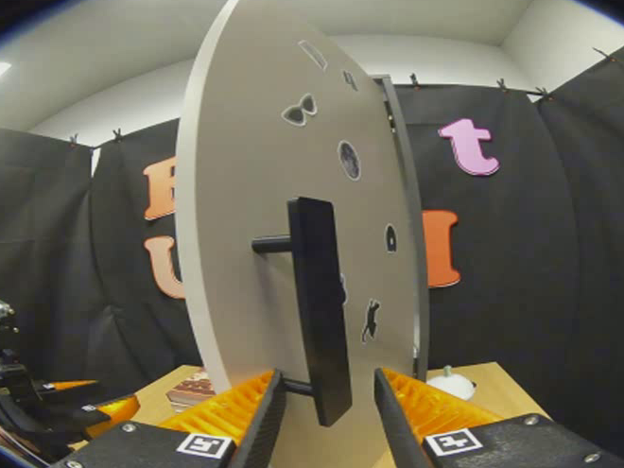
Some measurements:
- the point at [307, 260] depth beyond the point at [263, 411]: 4 cm
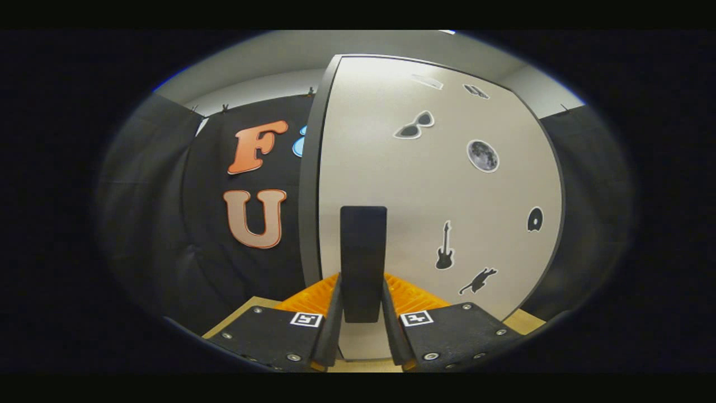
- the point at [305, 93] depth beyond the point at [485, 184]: 48 cm
